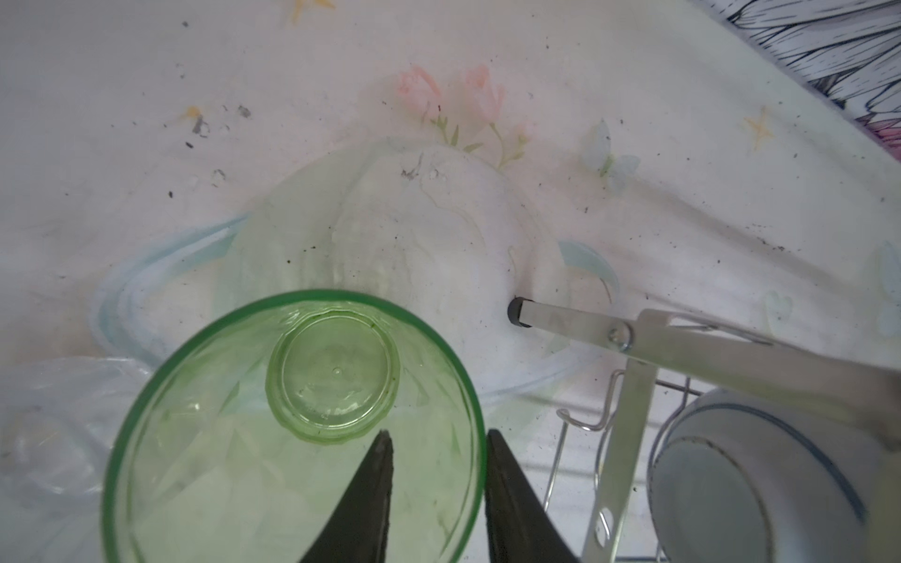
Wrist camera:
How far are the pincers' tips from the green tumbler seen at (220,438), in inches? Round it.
5 inches.

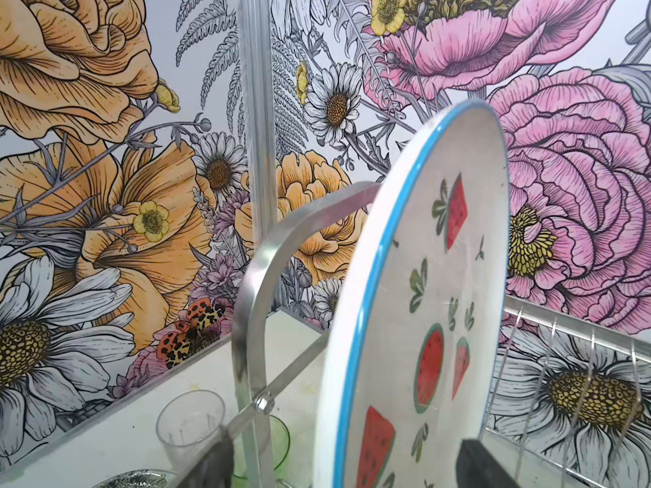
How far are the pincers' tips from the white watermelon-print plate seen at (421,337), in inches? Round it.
3 inches.

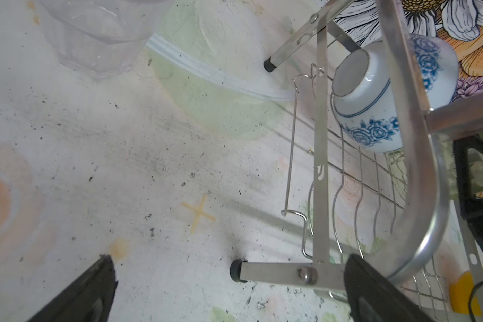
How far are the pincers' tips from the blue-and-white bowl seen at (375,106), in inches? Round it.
7 inches.

